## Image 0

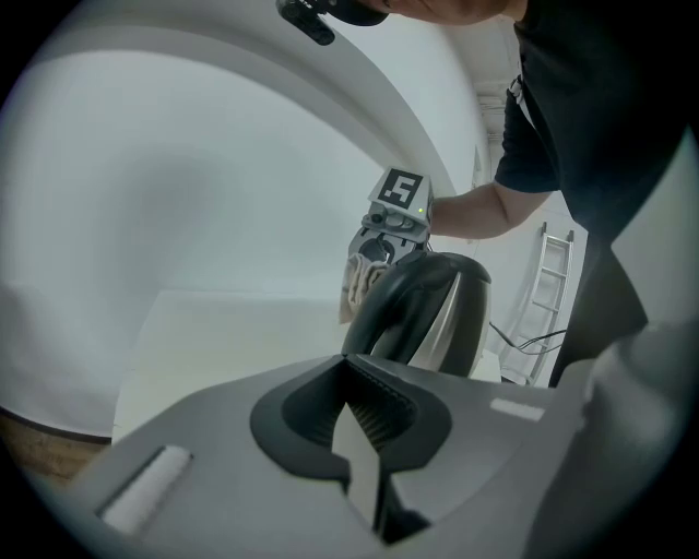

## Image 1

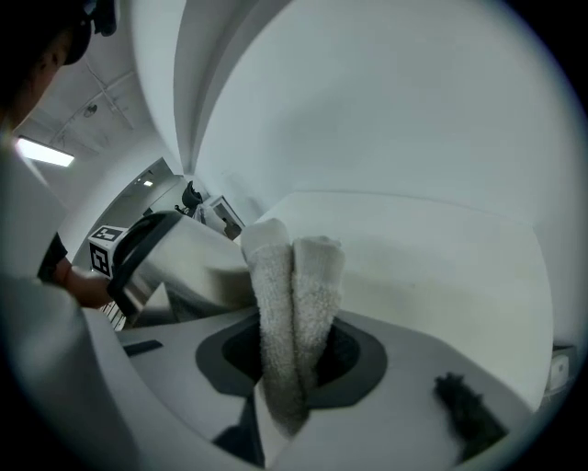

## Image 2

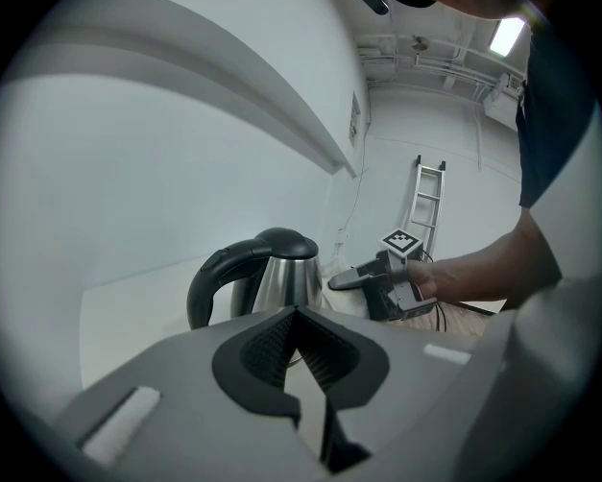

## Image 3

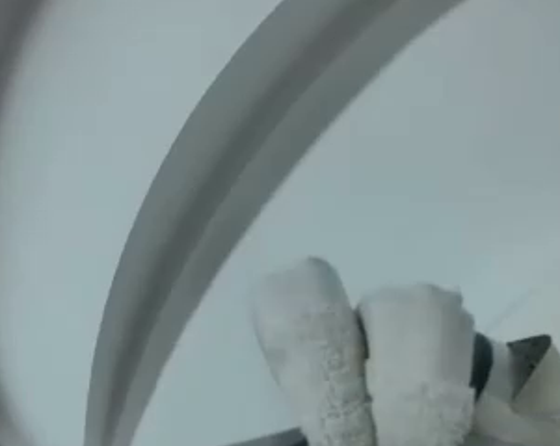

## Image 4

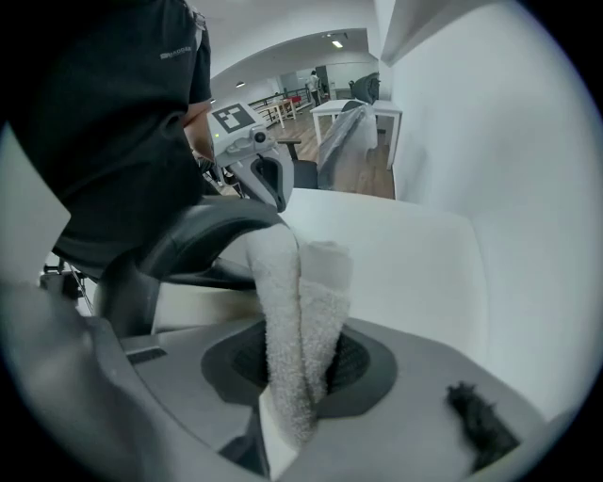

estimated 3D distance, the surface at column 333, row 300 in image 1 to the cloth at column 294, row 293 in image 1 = 2.2 cm
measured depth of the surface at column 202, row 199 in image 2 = 42.7 cm
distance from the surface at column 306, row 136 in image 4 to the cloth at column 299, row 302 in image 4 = 335.8 cm
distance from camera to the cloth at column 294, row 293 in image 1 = 7.4 cm
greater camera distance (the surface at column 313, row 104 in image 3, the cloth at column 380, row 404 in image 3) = the surface at column 313, row 104 in image 3
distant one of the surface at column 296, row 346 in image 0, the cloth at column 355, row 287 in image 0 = the surface at column 296, row 346 in image 0
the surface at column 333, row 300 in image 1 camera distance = 7.2 cm
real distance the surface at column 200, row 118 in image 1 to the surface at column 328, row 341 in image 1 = 124.1 cm
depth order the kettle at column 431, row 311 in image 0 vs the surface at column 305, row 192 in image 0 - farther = the surface at column 305, row 192 in image 0
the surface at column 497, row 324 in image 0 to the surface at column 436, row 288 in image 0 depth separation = 131.4 cm
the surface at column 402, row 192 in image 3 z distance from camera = 50.7 cm
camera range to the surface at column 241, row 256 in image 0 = 37.4 cm
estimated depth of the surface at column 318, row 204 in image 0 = 46.9 cm
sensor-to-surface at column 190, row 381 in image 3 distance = 80.5 cm
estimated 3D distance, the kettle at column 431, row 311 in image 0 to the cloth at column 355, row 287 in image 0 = 9.9 cm
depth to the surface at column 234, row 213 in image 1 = 193.3 cm
